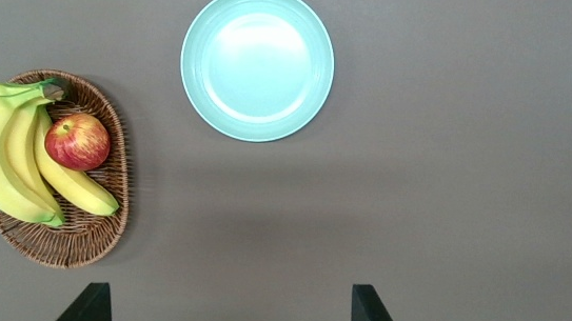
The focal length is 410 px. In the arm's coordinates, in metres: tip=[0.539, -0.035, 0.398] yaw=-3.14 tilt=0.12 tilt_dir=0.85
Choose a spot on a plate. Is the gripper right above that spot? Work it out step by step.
Plate: pixel (258, 57)
Spot straight below the gripper: (272, 134)
Offset right in the image: about -0.018 m
Offset up in the image: about 0.101 m
Image right, in the arm's axes = (cos(yaw), sin(yaw)) = (cos(-3.14), sin(-3.14)) = (-1.000, -0.002)
Image up, in the arm's axes = (-sin(yaw), cos(yaw)) = (0.002, -1.000)
Move = offset right * image right + offset up * image up = -0.018 * (-1.000, -0.002) + 0.101 * (0.002, -1.000) = (0.018, -0.101) m
Goal = tip + move = (0.539, -0.035) + (0.018, -0.101) = (0.557, -0.136) m
Distance to move = sqrt(0.018^2 + (-0.101)^2) = 0.103 m
Lined up (within 0.02 m)? 0.103 >= 0.02, so no
